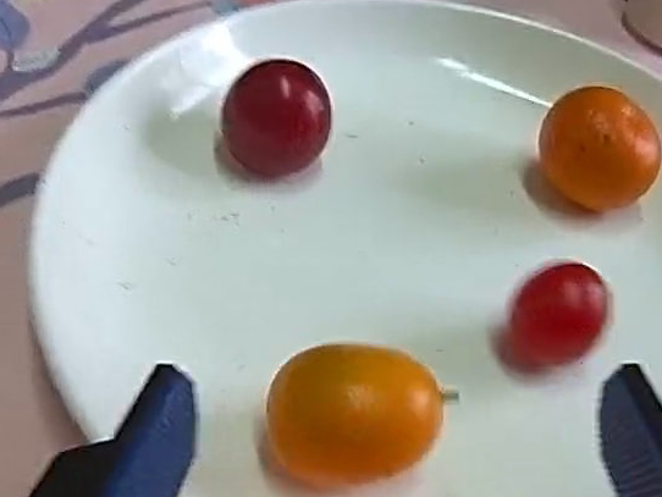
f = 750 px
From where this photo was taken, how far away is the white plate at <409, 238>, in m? about 0.248m
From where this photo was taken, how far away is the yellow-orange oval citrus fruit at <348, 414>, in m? about 0.156m
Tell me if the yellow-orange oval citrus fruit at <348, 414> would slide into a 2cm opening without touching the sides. no
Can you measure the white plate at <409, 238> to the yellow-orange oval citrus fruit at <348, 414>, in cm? about 9.9cm
